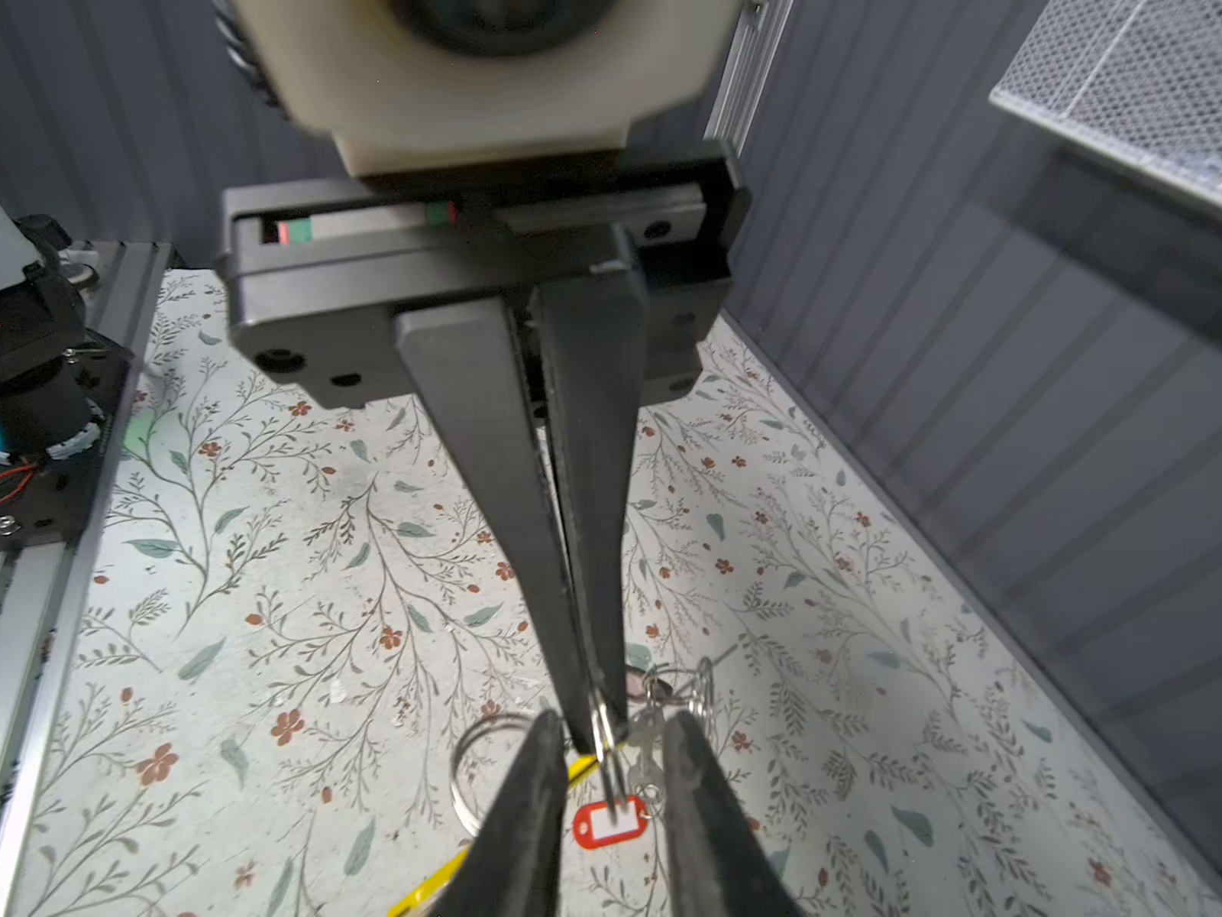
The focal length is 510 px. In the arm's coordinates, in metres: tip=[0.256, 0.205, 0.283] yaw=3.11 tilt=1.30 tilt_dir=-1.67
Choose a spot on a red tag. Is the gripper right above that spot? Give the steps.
Red tag: pixel (595, 829)
Where the gripper would land: (611, 740)
Gap right in the image ≈ 0.062 m, after correcting for the viewing angle (in raw pixels, the point is left of the landing spot)
Gap up in the image ≈ 0.048 m, after correcting for the viewing angle (in raw pixels, the point is below the landing spot)
Image right, in the arm's axes = (cos(yaw), sin(yaw)) = (cos(3.11), sin(3.11)) = (-1.000, 0.032)
Image up, in the arm's axes = (-sin(yaw), cos(yaw)) = (-0.032, -1.000)
Move = gap right · image right + gap up · image up = 0.062 · (-1.000, 0.032) + 0.048 · (-0.032, -1.000) = (-0.064, -0.046) m
Target = tip + move = (0.256, 0.205) + (-0.064, -0.046) = (0.192, 0.159) m
Distance to move = √((-0.064)² + (-0.046)²) = 0.079 m
Lined up (within 0.02 m)? 0.079 ≥ 0.02, so no
